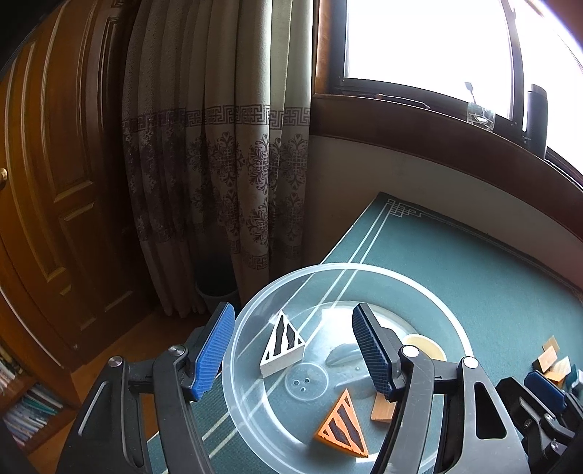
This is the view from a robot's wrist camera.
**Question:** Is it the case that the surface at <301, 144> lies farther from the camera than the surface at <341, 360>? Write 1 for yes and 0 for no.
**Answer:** 1

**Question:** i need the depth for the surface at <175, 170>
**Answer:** 23.4 in

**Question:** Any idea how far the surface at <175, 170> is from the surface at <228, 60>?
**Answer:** 14.2 in

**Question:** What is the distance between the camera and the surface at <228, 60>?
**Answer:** 15.5 in

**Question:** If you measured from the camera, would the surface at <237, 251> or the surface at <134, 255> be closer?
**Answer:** The surface at <237, 251>

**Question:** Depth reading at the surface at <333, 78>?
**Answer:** 19.4 in

